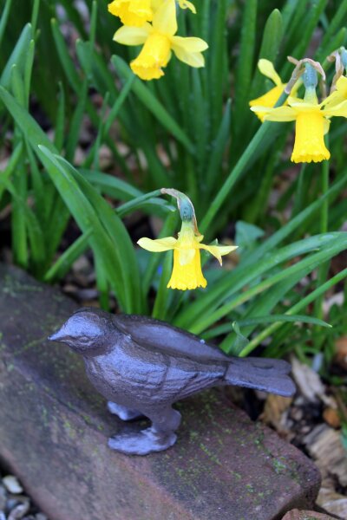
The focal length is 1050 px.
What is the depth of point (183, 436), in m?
0.58
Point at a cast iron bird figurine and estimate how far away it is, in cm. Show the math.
Position in the image: (158, 371)
Endpoints: (49, 338), (290, 395)
Span in pixels = sqrt((290 - 49)**2 + (395 - 338)**2) = 248 px
Physical span ~ 12.4 cm
Distance from the camera = focal length * physical span / span in pixels = 1050 * 12.4 / 248 = 52.5 cm
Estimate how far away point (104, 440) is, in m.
0.57
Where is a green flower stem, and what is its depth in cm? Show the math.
Position in the image: (324, 230)
Endpoints: (322, 340), (327, 135)
Span in pixels = sqrt((327 - 322)**2 + (340 - 135)**2) = 205 px
Physical span ~ 11.9 cm
Distance from the camera = focal length * physical span / span in pixels = 1050 * 11.9 / 205 = 61.0 cm
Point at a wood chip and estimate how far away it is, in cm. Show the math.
Position in the image: (307, 380)
Endpoints: (292, 358), (318, 399)
Span in pixels = sqrt((318 - 292)**2 + (399 - 358)**2) = 49 px
Physical span ~ 3.2 cm
Distance from the camera = focal length * physical span / span in pixels = 1050 * 3.2 / 49 = 68.6 cm
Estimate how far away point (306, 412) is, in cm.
68.2
